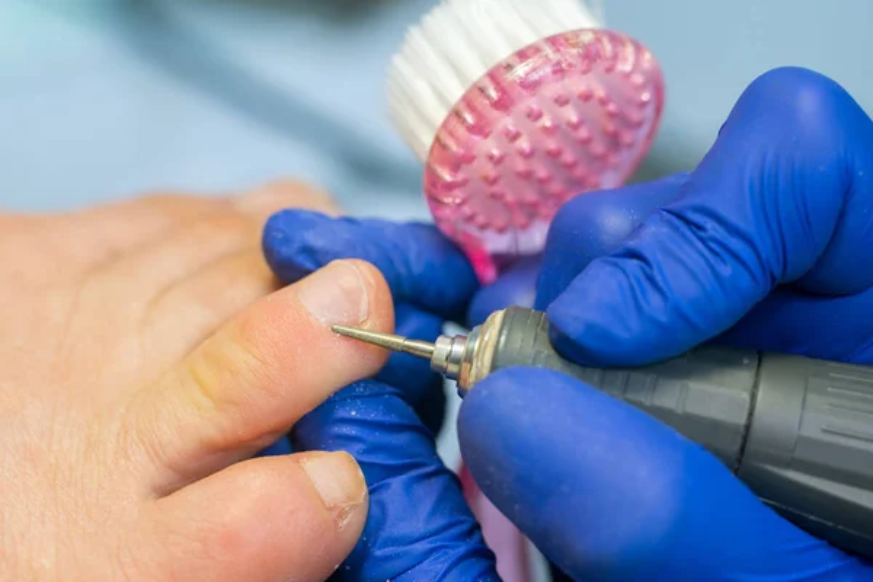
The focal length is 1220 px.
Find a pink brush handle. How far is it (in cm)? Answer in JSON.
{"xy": [541, 140], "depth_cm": 25.1}
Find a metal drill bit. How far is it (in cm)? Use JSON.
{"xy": [389, 341], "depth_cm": 23.3}
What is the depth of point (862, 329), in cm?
23.8
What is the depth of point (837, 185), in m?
0.222
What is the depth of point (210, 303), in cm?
28.6
